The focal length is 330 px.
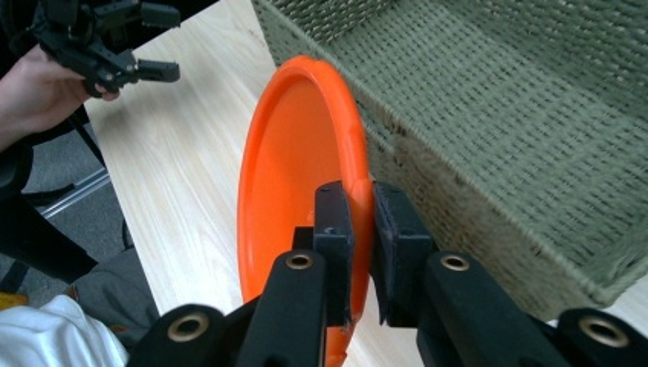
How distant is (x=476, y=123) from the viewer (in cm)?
34.6

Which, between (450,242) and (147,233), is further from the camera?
(147,233)

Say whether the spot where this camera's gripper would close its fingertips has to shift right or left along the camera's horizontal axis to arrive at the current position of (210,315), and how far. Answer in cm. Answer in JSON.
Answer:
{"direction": "left", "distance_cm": 2.9}

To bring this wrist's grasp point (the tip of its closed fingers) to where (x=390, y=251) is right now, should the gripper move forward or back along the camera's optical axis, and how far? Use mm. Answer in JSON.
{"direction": "back", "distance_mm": 37}

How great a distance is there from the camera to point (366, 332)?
276mm

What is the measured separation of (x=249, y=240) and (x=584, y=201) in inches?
11.36

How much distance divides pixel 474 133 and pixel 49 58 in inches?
17.54

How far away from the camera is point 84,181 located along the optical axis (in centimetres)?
133.6

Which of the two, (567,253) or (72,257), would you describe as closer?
(567,253)

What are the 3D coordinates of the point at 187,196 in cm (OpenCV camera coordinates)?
(-15.5, 1.5, 37.7)

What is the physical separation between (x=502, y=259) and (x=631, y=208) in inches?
6.44

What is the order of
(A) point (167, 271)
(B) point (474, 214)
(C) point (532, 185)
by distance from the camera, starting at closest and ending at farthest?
(B) point (474, 214) → (C) point (532, 185) → (A) point (167, 271)

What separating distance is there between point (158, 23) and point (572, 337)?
0.471 m

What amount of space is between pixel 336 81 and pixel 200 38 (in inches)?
18.60

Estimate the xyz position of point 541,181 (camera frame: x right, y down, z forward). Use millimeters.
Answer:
(201, -2, 305)

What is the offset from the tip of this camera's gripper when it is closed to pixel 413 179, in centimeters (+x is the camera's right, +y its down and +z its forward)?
(6.1, -0.9, 14.7)

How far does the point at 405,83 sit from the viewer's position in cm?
38.9

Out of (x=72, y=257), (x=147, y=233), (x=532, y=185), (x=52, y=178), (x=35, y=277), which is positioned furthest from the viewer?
(x=52, y=178)

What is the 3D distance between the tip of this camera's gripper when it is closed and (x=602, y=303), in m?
0.142

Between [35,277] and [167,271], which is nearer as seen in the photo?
[167,271]

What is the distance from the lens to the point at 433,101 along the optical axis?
1.211 feet

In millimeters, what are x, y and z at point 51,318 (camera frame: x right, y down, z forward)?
(-314, 156, 381)

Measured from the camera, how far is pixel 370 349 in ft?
0.884

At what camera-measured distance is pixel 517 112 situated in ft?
1.126

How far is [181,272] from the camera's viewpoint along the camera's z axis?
33.4 centimetres

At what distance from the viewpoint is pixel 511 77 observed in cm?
36.5

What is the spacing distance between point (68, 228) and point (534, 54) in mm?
1557
